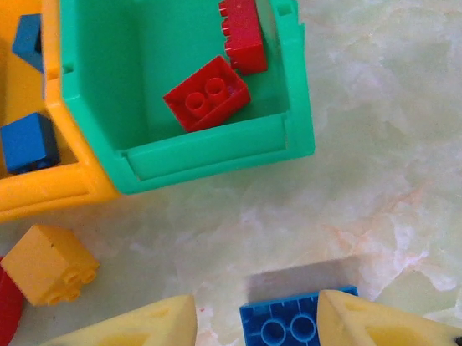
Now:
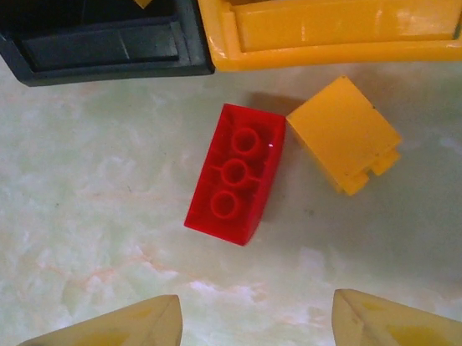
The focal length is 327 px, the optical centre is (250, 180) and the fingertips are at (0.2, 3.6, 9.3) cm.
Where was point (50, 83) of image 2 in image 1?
out of view
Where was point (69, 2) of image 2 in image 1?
out of view
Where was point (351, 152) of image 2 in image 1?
[39, 280]
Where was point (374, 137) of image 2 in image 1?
[53, 265]
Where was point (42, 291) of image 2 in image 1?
out of view
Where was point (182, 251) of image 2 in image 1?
out of view
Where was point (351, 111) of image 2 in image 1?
[38, 250]
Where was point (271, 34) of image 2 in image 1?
out of view
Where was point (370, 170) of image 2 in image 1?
[79, 281]
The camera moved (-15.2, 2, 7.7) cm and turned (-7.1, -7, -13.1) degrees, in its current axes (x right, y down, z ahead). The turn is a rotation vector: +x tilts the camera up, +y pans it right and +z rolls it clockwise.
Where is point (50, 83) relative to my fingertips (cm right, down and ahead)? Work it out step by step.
Match in image 1: out of view, so can't triangulate
Depth ≈ 18.8 cm
Right of the camera = (x - centre x) · depth / focal length = (50 - 250) · 18.8 / 327 = -11.5 cm
Down from the camera = (y - centre y) · depth / focal length = (83 - 180) · 18.8 / 327 = -5.6 cm
From the fingertips = (right, down, depth) - fingertips = (-11.5, -5.6, 18.8) - (0.2, 3.6, 9.3) = (-11.7, -9.2, 9.5) cm
Between the fingers? no
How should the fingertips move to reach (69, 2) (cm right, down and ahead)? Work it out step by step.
Match in image 1: out of view, so can't triangulate
Depth ≈ 21.0 cm
Right of the camera ≈ -11.8 cm
Down from the camera ≈ -11.6 cm
From the fingertips = (right, down, depth) - fingertips = (-11.8, -11.6, 21.0) - (0.2, 3.6, 9.3) = (-12.0, -15.2, 11.7) cm
Between the fingers? no
